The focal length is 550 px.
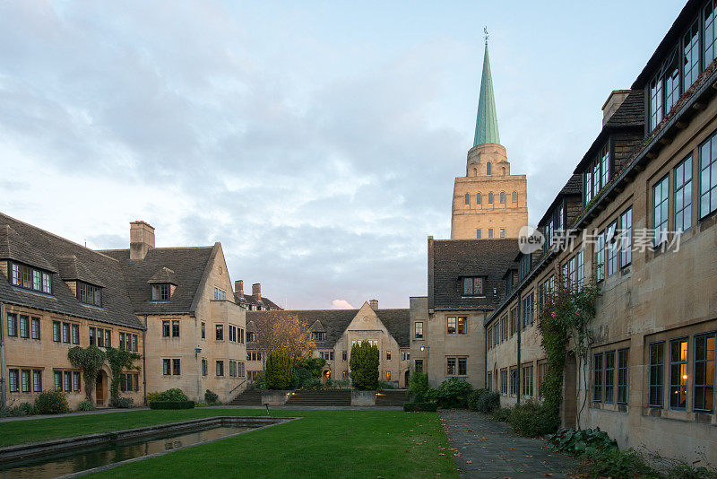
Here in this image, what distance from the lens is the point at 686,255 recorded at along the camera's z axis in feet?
32.5

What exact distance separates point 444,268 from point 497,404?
1515cm

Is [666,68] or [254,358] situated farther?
[254,358]

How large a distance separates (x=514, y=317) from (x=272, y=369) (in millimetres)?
20138

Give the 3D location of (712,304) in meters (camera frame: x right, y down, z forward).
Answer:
(5.76, 1.06, 8.92)

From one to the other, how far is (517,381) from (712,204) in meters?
19.3

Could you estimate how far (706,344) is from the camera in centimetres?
934

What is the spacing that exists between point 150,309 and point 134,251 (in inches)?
284

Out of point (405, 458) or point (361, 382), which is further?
point (361, 382)

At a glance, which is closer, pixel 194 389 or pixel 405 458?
pixel 405 458

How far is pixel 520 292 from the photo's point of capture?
26359mm

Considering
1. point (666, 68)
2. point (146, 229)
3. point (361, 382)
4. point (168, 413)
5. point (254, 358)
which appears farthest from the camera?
point (254, 358)

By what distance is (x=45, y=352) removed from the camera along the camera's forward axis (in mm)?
32125

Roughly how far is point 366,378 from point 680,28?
3400cm

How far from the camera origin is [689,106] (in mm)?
9539

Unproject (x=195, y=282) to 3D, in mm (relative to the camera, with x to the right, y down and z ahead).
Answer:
(-13373, 3500, 45156)

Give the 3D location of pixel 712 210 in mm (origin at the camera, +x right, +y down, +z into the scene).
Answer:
(5813, -478, 9008)

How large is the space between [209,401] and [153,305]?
884 cm

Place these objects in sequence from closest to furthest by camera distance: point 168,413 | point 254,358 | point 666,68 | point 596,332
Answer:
point 666,68
point 596,332
point 168,413
point 254,358

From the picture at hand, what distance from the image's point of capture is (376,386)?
138 feet

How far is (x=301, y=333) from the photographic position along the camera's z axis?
2539 inches

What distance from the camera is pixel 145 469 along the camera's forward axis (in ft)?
40.7

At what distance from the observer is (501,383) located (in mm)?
33031
